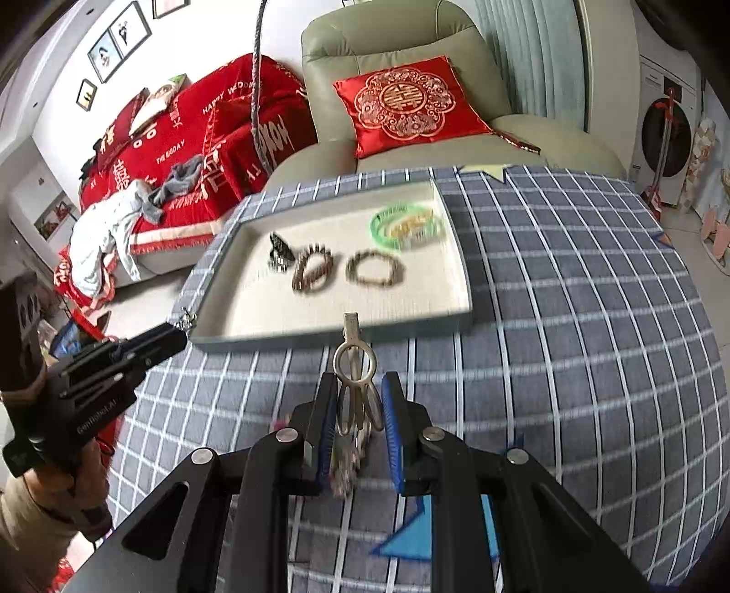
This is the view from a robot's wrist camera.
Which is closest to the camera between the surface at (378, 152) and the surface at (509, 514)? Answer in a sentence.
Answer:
Between the surface at (378, 152) and the surface at (509, 514), the one that comes first in depth is the surface at (509, 514).
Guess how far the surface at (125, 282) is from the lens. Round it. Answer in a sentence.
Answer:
The surface at (125, 282) appears at a camera distance of 142 cm.
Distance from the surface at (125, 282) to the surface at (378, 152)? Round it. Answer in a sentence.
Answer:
Taking depth into account, the surface at (378, 152) and the surface at (125, 282) are 181 cm apart.
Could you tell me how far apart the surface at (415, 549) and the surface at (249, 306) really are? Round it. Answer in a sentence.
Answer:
Measured in 3D, the distance from the surface at (415, 549) to the surface at (249, 306) is 30 cm.
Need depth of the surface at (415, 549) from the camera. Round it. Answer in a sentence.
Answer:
The estimated depth of the surface at (415, 549) from the camera is 14 cm.
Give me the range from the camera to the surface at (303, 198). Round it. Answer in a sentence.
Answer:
Looking through the camera, the surface at (303, 198) is about 45 cm away.
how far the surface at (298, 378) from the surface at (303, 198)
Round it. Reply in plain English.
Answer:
Straight-line distance, the surface at (298, 378) to the surface at (303, 198): 33 cm.
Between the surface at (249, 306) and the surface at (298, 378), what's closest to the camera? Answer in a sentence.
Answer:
Weighing the surface at (249, 306) against the surface at (298, 378) for camera distance, the nearer is the surface at (298, 378).
